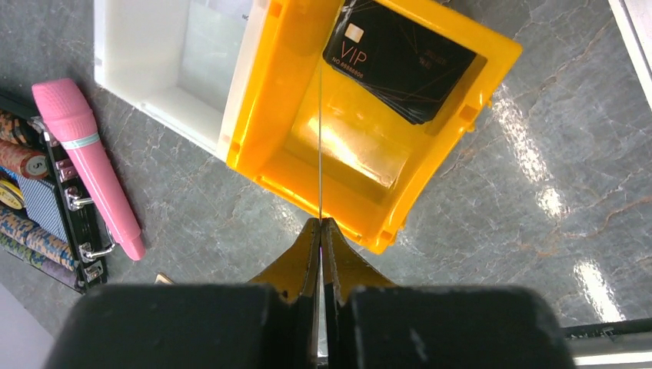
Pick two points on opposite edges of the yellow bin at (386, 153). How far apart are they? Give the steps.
Real size ~ 11.7 cm
Opposite edges: (260, 38), (450, 150)
Size in the image = sqrt((450 - 260)**2 + (150 - 38)**2) = 221 px
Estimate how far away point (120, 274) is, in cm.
52.1
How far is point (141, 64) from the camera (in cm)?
25.7
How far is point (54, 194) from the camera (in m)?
0.407
